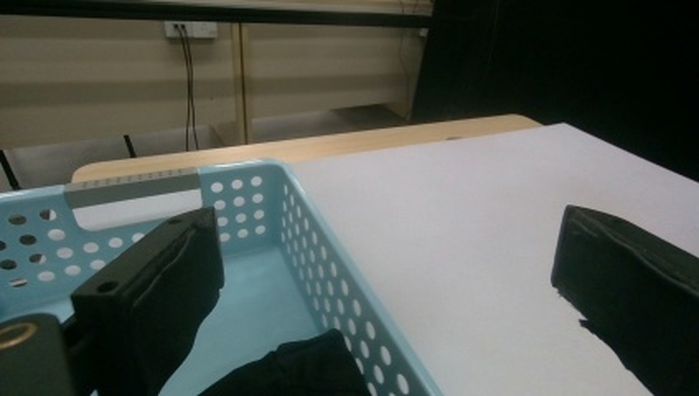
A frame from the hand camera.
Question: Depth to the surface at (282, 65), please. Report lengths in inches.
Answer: 58

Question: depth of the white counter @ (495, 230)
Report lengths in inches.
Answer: 15

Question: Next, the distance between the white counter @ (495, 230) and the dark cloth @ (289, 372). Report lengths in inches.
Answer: 11

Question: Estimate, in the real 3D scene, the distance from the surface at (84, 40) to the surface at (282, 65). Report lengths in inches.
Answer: 26

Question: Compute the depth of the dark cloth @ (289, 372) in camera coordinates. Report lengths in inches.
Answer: 7

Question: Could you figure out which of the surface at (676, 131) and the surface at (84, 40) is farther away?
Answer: surface at (84, 40)

